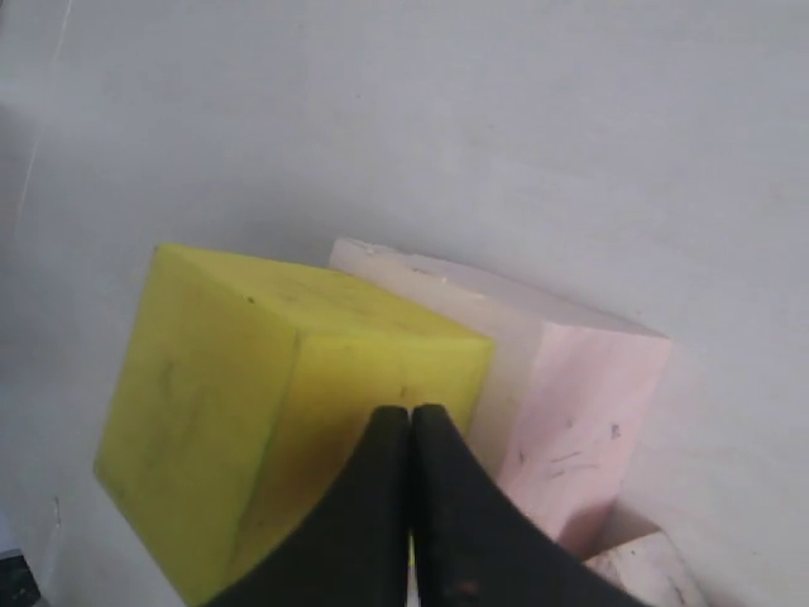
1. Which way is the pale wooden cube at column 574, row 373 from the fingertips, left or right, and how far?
Probably 42 mm right.
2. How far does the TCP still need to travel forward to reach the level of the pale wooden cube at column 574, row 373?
Around 38 mm to go.
